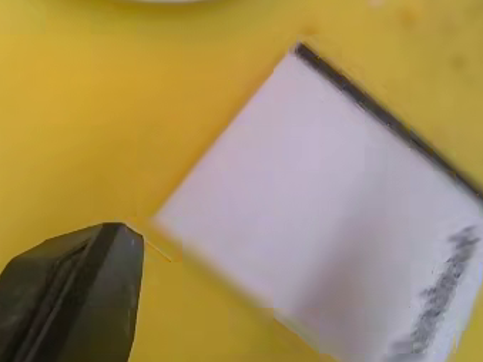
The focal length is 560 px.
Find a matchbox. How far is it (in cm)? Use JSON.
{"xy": [334, 225], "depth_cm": 15.9}
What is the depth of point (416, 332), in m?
0.158
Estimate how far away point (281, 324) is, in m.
0.148
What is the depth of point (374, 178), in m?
0.168
